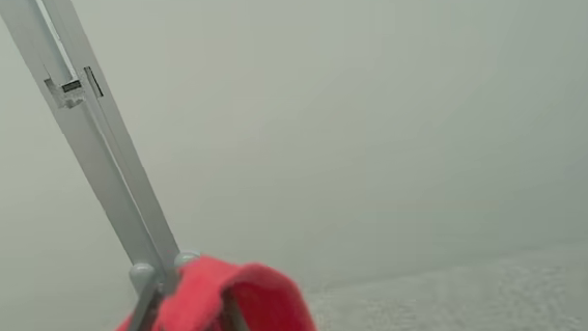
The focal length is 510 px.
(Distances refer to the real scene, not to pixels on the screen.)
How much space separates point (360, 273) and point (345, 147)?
0.174m

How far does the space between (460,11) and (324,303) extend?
319mm

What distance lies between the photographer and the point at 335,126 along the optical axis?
583 millimetres

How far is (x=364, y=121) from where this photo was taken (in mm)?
583

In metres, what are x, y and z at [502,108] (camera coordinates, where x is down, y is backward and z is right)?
(-0.053, -0.584, 0.201)

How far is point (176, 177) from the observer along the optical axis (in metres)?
0.606

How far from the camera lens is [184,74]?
1.809 ft

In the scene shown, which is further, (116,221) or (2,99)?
(116,221)

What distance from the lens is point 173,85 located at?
55.6 cm

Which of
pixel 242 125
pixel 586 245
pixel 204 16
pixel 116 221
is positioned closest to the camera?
pixel 586 245

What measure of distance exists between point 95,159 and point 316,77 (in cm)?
26.8

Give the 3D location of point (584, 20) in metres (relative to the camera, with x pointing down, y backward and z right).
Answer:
(-0.126, -0.550, 0.253)

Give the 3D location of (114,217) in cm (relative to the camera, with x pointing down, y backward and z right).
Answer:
(6.4, -63.0, -22.6)

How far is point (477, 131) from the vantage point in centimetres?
59.3

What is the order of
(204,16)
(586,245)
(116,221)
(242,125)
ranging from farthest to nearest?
1. (116,221)
2. (242,125)
3. (204,16)
4. (586,245)

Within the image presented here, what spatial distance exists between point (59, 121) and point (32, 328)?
14.13 inches

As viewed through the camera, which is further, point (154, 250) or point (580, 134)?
point (154, 250)

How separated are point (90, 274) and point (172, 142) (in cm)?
24.1

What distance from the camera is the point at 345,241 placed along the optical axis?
651 millimetres

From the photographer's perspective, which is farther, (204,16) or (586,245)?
(204,16)

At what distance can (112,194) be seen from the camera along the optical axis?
61.5 centimetres

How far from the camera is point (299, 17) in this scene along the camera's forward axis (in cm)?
53.2

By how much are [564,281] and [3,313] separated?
2.338 ft
